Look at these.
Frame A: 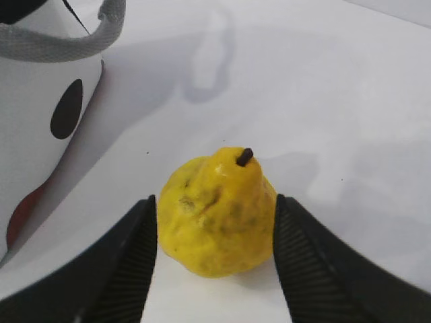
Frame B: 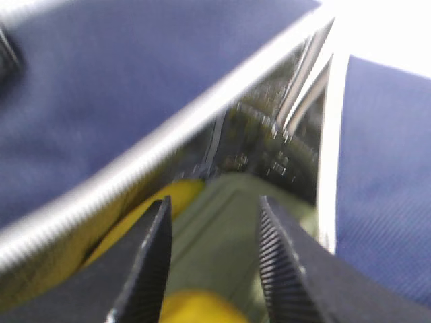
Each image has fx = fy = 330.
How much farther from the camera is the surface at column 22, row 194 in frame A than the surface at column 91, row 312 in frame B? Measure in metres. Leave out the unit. 0.167
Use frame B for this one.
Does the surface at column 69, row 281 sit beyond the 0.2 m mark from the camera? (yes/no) No
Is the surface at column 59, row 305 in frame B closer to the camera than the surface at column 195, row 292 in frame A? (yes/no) Yes
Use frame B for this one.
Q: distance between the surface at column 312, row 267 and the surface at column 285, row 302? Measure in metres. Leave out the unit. 0.016
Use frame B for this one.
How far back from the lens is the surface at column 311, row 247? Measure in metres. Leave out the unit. 0.084
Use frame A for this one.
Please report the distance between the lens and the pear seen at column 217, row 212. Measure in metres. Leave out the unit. 0.153
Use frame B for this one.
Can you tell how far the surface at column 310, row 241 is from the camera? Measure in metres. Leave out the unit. 0.087
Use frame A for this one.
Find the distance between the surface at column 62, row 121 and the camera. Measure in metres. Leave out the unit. 0.248
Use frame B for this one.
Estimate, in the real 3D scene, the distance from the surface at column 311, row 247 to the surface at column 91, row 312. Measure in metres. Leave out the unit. 0.052
